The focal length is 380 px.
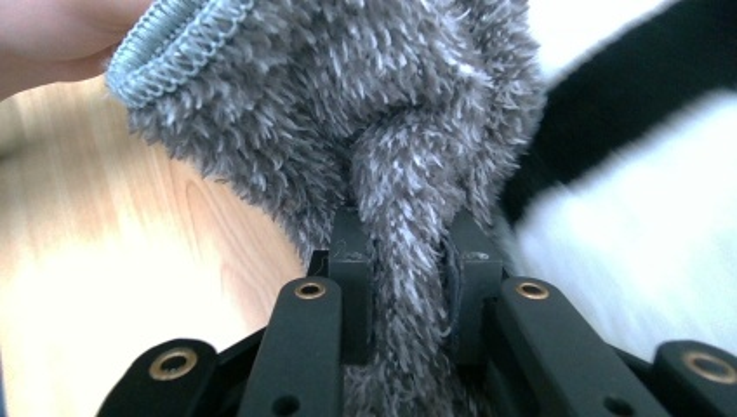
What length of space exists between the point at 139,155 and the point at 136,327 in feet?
0.35

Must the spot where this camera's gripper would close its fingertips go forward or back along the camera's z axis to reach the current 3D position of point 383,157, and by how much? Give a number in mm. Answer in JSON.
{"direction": "back", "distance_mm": 23}

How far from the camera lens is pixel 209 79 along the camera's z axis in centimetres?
8.0

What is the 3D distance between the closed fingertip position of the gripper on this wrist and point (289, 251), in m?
0.10

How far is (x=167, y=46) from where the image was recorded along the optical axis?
0.266 ft

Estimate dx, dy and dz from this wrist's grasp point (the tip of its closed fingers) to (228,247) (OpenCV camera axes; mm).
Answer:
(-83, 15, 89)

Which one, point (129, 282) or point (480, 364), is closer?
point (480, 364)

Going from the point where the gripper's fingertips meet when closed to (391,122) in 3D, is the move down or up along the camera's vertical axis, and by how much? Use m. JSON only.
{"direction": "up", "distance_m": 0.027}

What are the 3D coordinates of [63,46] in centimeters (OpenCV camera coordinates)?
(-11.9, -6.4, 14.7)

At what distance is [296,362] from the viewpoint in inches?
2.13

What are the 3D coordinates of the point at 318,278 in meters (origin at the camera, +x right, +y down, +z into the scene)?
(-0.010, 0.014, 0.075)

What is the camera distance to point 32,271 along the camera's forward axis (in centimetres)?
21.4

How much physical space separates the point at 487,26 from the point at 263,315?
0.16m

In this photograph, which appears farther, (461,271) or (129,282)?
(129,282)

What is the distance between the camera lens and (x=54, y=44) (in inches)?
5.72

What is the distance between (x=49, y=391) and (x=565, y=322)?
23.7 centimetres

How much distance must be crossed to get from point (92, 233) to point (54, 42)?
0.11 m

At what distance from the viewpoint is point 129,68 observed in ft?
0.27

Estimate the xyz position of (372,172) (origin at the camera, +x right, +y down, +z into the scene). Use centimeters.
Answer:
(0.1, -0.8, 9.0)

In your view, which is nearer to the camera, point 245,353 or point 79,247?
point 245,353

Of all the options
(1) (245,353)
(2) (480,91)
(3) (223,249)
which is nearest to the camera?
(1) (245,353)

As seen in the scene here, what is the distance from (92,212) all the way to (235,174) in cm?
18.7

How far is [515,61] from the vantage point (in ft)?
0.29

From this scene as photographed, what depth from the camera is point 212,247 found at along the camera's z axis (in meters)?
0.20

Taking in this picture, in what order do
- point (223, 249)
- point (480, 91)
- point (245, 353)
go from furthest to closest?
point (223, 249)
point (480, 91)
point (245, 353)

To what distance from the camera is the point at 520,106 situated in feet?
0.29

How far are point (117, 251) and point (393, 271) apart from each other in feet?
0.64
